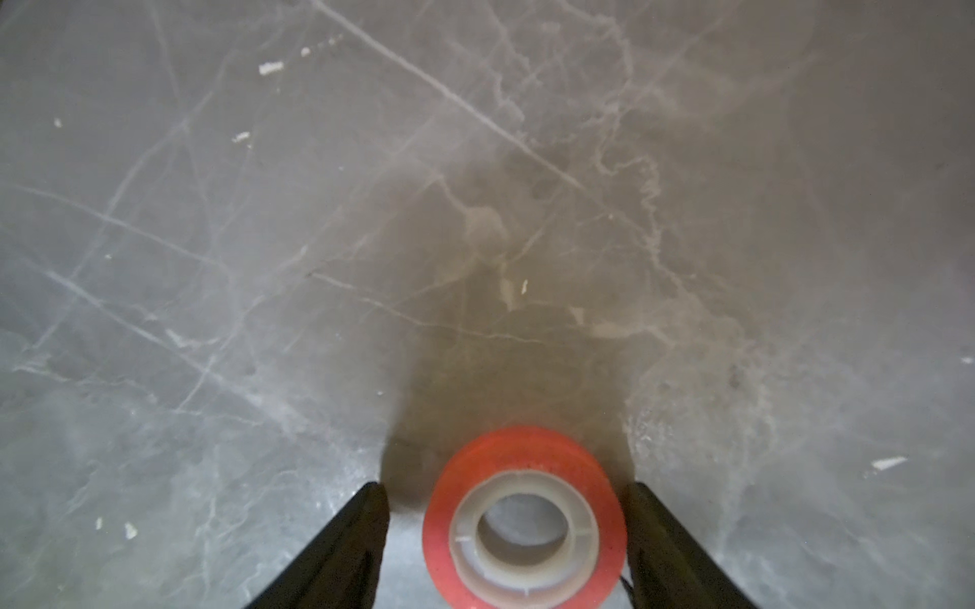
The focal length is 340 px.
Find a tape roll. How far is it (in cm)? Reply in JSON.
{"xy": [519, 460], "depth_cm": 8.5}
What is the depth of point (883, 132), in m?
0.080
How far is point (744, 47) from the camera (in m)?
0.078
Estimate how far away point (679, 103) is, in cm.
8.0
